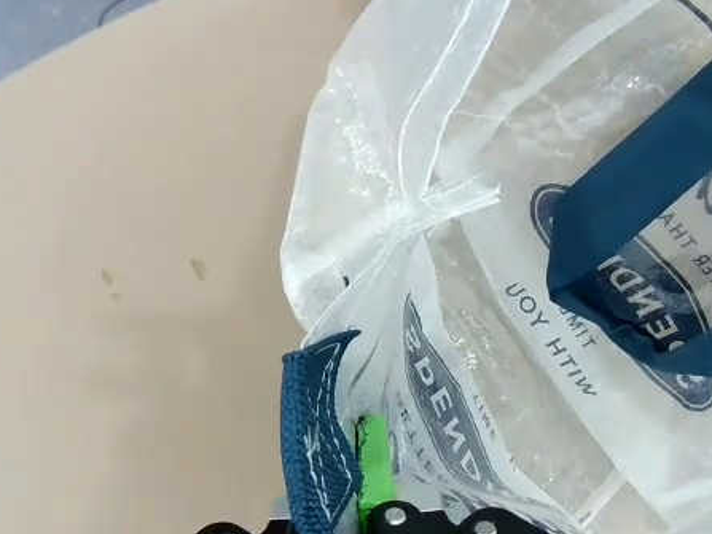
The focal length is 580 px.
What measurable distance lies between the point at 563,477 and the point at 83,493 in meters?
0.293

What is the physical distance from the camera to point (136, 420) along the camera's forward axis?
32.7cm

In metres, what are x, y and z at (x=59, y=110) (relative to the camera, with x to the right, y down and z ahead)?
(-0.200, -0.107, 0.347)

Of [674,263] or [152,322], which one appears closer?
[674,263]

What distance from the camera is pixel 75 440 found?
1.055ft

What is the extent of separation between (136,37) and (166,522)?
318 millimetres

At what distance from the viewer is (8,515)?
1.015ft

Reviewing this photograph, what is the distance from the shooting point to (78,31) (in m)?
1.252

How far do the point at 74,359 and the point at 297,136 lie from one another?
7.79 inches

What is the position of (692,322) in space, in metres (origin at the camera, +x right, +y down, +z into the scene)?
(0.150, 0.023, 0.228)

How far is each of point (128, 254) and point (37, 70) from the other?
0.510 feet

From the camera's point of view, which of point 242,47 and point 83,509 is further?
point 242,47

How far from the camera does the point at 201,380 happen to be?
334mm

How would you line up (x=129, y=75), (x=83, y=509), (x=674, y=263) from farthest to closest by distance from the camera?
(x=129, y=75)
(x=83, y=509)
(x=674, y=263)

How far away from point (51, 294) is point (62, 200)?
61mm

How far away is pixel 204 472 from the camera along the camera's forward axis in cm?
32.6

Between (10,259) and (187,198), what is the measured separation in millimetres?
127

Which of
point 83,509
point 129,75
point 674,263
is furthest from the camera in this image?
point 129,75

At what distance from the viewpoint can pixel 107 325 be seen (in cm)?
33.3

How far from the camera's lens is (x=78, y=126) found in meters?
0.347

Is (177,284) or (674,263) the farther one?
(177,284)

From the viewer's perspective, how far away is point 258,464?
330 mm

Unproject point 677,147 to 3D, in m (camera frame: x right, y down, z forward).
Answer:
(0.118, -0.046, 0.189)
